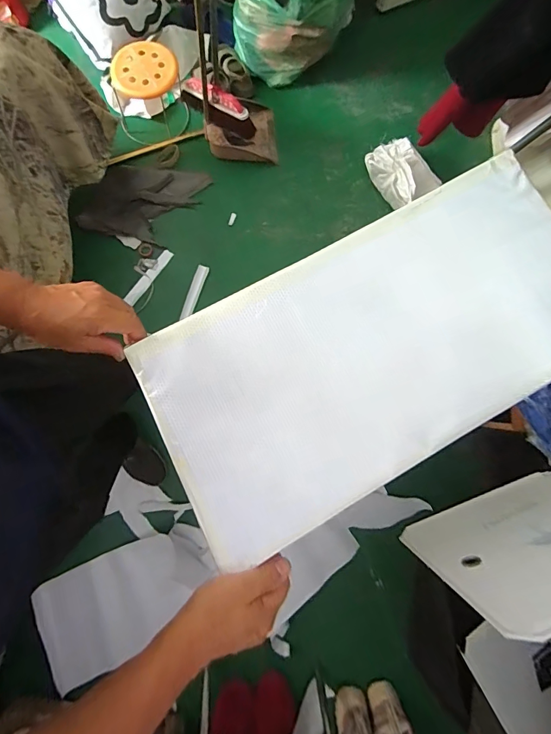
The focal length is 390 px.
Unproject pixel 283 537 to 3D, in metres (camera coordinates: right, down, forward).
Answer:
(0.002, 0.176, 0.474)

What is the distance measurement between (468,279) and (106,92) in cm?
167.0

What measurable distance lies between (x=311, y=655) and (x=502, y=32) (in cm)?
169.1

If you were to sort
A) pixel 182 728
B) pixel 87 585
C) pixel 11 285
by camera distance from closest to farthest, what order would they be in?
pixel 11 285 < pixel 87 585 < pixel 182 728

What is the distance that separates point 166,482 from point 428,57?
80.25 inches

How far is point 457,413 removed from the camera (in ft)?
1.673

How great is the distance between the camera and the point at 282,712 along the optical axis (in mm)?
1345

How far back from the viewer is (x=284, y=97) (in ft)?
5.126

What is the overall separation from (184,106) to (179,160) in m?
0.222

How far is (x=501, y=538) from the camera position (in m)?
0.768

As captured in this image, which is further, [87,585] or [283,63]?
[283,63]

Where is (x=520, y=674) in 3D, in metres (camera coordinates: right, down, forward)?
(0.605, 0.755, 1.270)

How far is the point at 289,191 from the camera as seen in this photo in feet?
4.802

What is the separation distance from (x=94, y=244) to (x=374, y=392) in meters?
1.255

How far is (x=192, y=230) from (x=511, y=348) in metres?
1.202

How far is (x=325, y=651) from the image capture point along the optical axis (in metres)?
1.386

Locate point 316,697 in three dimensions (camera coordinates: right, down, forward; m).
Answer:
(0.099, 0.960, 1.419)

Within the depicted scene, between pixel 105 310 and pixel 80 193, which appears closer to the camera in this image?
pixel 105 310

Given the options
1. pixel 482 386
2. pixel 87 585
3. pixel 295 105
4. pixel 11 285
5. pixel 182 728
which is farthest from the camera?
pixel 295 105

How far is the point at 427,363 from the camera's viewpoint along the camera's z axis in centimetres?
52.3

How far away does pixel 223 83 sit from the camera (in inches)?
56.61

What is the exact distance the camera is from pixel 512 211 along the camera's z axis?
1.801ft
